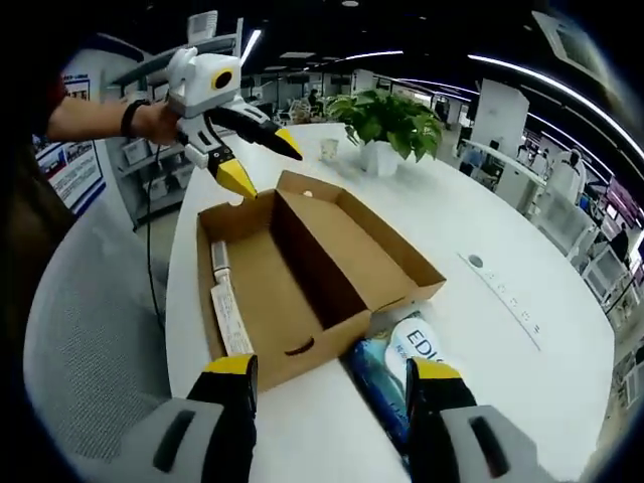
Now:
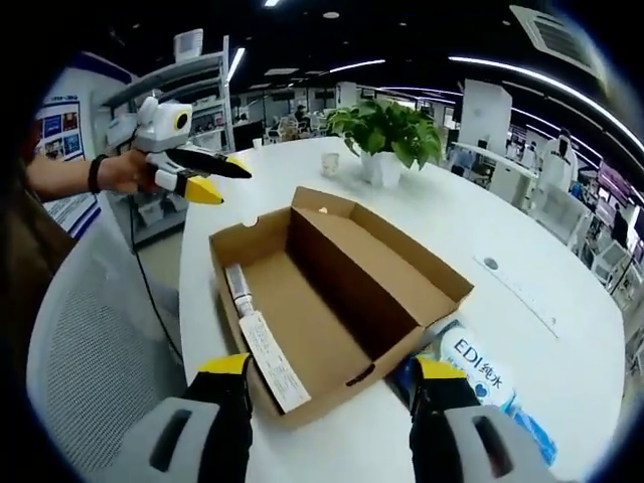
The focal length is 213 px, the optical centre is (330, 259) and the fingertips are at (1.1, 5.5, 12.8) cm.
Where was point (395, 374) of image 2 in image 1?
[349, 356]
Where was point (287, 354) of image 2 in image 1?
[245, 322]
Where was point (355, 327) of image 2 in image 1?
[319, 306]
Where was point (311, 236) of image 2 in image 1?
[288, 218]
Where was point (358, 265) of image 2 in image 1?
[322, 246]
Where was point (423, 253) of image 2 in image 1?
[397, 240]
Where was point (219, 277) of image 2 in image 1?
[203, 250]
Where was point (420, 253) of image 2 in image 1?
[394, 240]
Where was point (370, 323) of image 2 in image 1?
[333, 303]
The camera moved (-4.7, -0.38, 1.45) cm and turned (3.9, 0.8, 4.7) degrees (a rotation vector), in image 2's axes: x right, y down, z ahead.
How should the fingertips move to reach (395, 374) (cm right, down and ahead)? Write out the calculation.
Match in image 1: (349, 356)
Lens distortion: too large to triangulate
Estimated depth ~ 21.0 cm
Right of the camera ~ 7.4 cm
Down from the camera ~ 13.1 cm
Offset = (right, down, depth) - fingertips = (7.4, 13.1, 21.0) - (1.1, 5.5, 12.8) = (6.3, 7.6, 8.2) cm
Between the fingers? no
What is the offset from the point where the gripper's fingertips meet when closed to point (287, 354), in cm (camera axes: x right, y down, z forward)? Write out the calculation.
Match in image 1: (245, 322)
Lens distortion: too large to triangulate
Estimated depth ~ 24.7 cm
Right of the camera ~ -5.5 cm
Down from the camera ~ 12.0 cm
Offset = (right, down, depth) - fingertips = (-5.5, 12.0, 24.7) - (1.1, 5.5, 12.8) = (-6.6, 6.5, 11.9) cm
Between the fingers? no
